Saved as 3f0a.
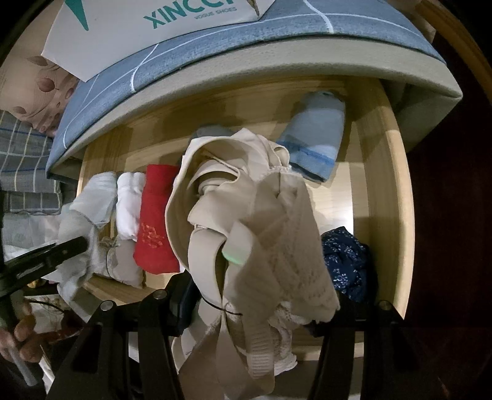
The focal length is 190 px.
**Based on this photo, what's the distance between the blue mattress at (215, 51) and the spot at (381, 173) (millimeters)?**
158 mm.

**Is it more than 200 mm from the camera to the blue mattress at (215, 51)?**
No.

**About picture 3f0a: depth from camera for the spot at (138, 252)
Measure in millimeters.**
193 mm.

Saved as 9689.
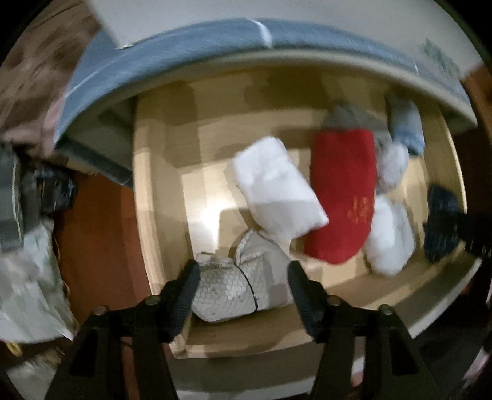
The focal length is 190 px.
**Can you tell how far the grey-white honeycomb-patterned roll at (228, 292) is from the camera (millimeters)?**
144 mm.

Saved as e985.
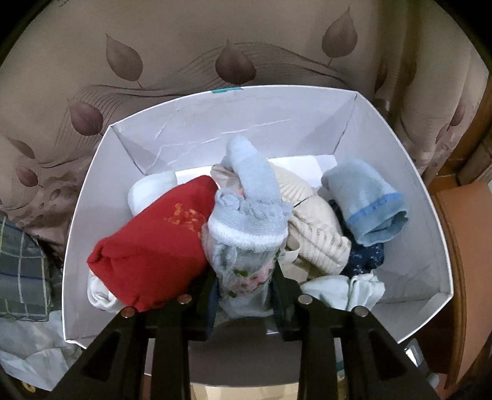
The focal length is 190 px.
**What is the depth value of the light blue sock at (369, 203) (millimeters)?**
130 mm.

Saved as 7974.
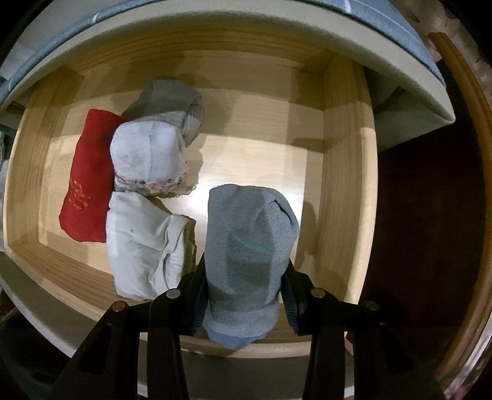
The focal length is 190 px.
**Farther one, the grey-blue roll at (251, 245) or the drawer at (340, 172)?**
The drawer.

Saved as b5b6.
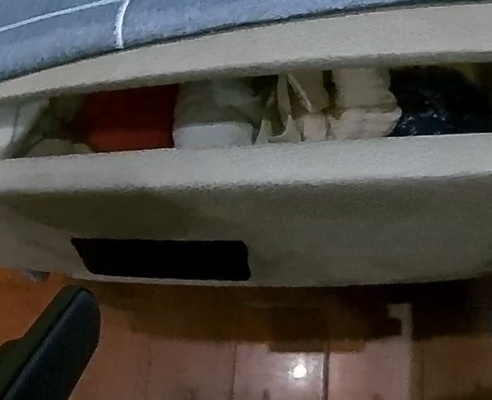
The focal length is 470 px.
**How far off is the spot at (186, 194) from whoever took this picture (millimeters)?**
196 mm.

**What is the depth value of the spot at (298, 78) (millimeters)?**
243 mm.

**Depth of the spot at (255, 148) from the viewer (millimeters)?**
187 mm.

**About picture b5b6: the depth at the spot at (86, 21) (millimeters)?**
189 mm.

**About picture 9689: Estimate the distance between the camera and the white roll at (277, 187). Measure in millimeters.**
155 mm.

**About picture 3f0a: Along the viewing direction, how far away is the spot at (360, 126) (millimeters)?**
170 mm.

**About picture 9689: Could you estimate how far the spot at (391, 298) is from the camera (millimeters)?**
123 mm.

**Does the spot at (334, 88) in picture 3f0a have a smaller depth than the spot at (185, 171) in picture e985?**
Yes.

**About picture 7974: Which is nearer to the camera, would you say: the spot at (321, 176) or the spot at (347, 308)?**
The spot at (347, 308).

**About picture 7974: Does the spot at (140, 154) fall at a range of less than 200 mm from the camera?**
Yes.

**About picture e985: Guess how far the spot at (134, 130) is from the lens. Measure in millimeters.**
184 mm.

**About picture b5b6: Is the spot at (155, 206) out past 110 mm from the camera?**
Yes.

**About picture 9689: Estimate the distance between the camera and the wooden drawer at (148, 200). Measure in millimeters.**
127 mm.

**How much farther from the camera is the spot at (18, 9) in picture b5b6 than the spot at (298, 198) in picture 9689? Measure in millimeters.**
64 mm.

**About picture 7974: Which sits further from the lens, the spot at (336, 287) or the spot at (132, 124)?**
The spot at (336, 287).

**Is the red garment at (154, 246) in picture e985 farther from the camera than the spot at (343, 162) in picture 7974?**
No.

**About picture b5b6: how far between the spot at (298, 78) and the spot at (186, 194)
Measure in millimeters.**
94 mm.

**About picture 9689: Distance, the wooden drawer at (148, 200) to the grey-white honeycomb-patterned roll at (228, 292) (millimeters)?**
96 mm.

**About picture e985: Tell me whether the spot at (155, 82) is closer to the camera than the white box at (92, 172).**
No.

